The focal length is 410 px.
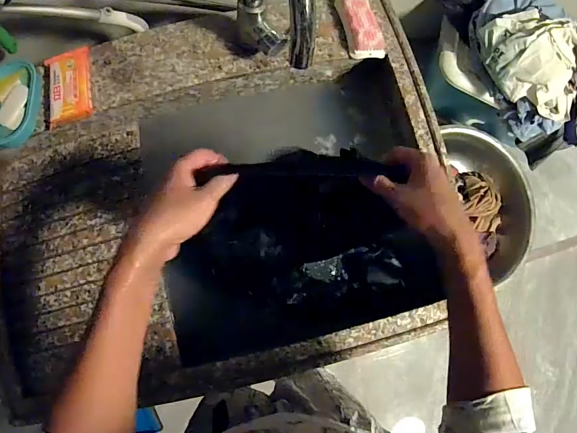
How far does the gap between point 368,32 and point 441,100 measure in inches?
20.79

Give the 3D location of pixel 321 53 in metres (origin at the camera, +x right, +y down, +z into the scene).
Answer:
(0.057, -0.275, 0.650)

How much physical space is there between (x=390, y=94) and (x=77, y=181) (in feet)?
2.034

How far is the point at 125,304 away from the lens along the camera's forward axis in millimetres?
338

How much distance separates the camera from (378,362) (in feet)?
4.592

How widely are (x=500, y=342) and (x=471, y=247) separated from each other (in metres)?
0.101

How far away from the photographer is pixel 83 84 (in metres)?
0.573

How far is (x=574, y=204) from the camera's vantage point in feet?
3.791

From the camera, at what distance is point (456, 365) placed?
0.385m

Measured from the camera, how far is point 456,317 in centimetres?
39.0

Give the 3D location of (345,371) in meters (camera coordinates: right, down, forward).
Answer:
(0.216, 0.566, 1.432)

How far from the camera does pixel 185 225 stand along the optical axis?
37.8cm

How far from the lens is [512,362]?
0.353 metres

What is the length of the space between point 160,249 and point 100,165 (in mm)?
419

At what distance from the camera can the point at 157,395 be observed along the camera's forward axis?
0.558 meters

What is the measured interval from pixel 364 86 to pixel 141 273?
0.613 metres

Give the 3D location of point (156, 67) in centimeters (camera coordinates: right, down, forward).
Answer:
(-21.1, -24.9, 61.8)
